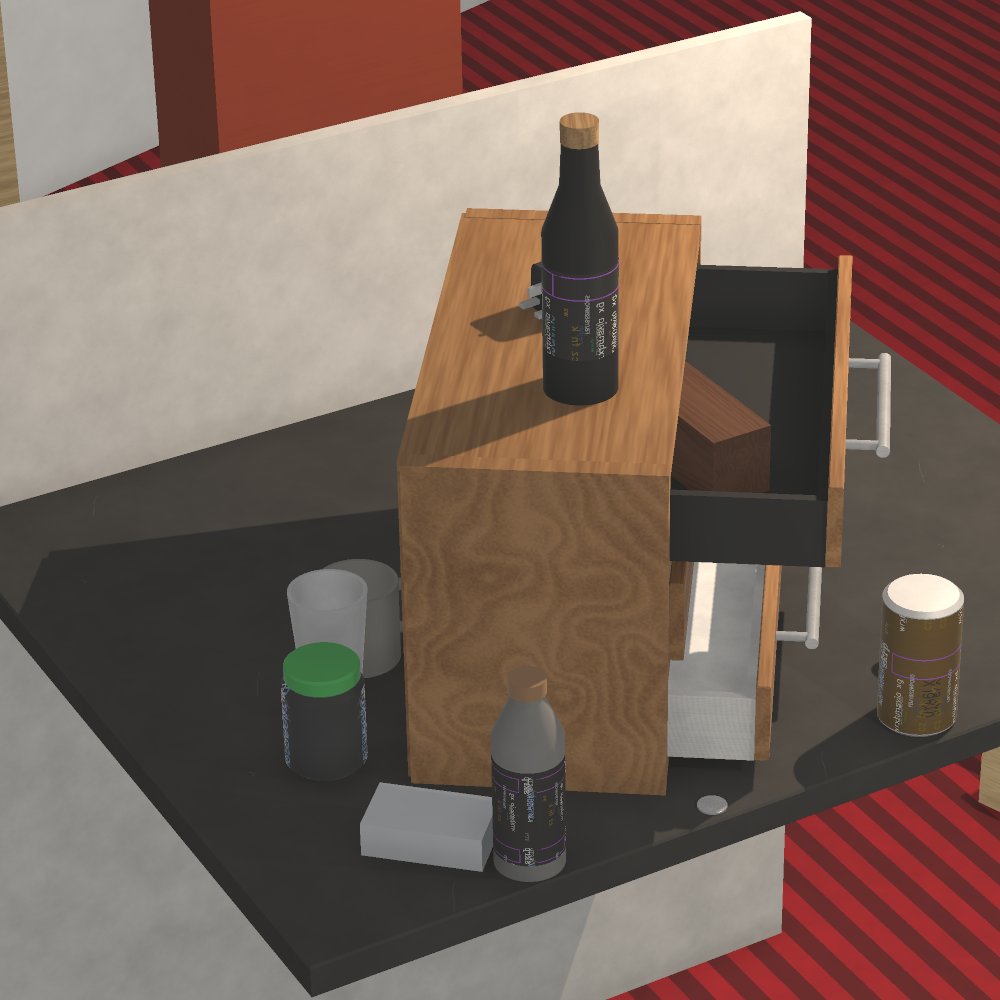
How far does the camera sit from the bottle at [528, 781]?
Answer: The bottle at [528, 781] sits about 2.56 meters away.
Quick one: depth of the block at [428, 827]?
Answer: Estimated at 2.62 meters.
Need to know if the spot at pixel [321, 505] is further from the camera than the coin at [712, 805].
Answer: Yes
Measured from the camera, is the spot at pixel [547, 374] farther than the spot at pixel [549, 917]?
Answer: No
